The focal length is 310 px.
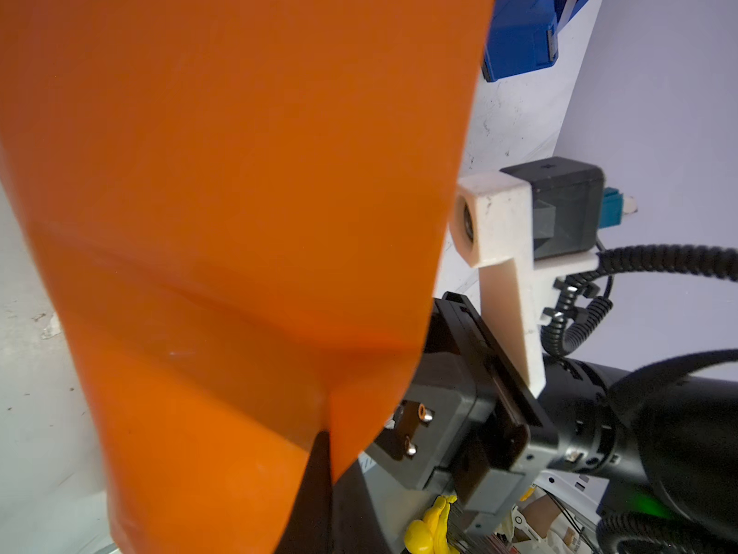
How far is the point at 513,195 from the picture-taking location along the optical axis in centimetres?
11.4

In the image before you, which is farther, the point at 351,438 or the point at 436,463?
the point at 436,463

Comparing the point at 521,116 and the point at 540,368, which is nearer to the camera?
the point at 540,368

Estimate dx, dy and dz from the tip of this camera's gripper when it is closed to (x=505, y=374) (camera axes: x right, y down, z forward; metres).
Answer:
(0.071, -0.009, 0.053)

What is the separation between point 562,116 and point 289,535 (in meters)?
0.69

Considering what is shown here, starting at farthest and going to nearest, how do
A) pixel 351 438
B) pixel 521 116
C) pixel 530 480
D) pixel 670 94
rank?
pixel 670 94, pixel 521 116, pixel 530 480, pixel 351 438

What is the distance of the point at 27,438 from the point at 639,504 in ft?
1.10

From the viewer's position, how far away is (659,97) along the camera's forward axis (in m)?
0.55

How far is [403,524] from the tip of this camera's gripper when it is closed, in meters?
0.75

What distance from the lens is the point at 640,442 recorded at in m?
0.15

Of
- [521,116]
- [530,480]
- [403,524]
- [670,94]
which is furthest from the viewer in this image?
[403,524]

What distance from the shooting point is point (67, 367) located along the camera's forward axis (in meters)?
0.16

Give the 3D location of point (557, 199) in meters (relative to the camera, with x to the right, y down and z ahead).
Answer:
(0.066, -0.026, 0.117)

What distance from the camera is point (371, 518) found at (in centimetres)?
6.5

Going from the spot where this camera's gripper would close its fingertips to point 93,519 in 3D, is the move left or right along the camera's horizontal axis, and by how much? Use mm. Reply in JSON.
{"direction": "left", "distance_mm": 179}

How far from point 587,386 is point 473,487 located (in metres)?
0.08

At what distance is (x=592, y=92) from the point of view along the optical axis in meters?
0.60

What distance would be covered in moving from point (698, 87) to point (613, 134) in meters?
0.10

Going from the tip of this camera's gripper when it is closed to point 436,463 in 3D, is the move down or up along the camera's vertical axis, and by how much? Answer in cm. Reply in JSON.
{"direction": "down", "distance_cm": 3.1}

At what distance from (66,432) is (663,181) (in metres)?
0.80

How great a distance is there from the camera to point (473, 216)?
11.9 cm

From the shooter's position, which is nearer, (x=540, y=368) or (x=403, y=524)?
(x=540, y=368)

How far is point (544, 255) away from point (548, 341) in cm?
6.4

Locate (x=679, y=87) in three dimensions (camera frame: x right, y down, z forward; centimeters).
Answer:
(48.1, -27.8, 53.9)

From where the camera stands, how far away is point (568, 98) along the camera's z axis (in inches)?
22.43

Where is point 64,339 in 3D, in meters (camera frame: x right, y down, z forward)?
(-0.165, 0.031, 0.151)

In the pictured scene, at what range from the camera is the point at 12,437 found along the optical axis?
148 millimetres
